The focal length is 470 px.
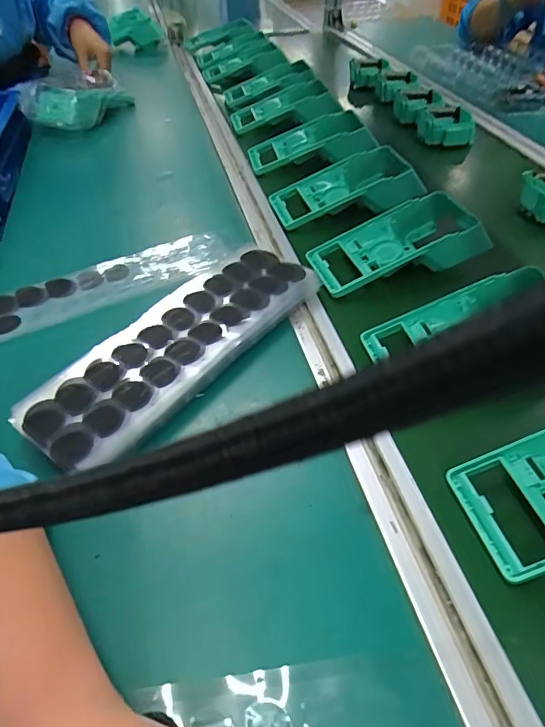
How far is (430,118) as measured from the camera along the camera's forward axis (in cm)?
72.6

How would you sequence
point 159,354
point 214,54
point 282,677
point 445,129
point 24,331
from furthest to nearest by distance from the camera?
point 214,54
point 445,129
point 24,331
point 159,354
point 282,677

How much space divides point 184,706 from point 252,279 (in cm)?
34.5

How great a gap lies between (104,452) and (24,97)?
81.4 centimetres

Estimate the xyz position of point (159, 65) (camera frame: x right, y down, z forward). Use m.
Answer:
(-0.270, -0.713, 1.132)

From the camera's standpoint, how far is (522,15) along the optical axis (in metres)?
1.004

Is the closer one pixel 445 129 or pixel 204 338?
pixel 204 338

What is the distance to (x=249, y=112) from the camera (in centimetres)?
80.1

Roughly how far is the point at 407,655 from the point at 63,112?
94.0 cm

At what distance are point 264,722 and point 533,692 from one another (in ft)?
0.456

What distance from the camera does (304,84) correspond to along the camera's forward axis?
2.629 feet

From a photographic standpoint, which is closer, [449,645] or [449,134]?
[449,645]

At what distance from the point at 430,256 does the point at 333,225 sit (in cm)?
15.2

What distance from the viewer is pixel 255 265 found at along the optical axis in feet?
1.576

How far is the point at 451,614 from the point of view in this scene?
0.273 m

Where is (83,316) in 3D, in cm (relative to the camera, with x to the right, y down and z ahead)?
(-18.9, -4.7, 47.2)

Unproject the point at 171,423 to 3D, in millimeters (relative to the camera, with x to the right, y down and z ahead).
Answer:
(-81, 48, 381)

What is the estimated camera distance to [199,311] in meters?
0.434

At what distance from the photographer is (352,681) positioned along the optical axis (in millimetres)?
251

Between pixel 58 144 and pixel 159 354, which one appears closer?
pixel 159 354

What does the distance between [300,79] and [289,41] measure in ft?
2.270

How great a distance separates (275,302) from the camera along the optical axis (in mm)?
445

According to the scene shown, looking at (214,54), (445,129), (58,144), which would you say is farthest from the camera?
(214,54)
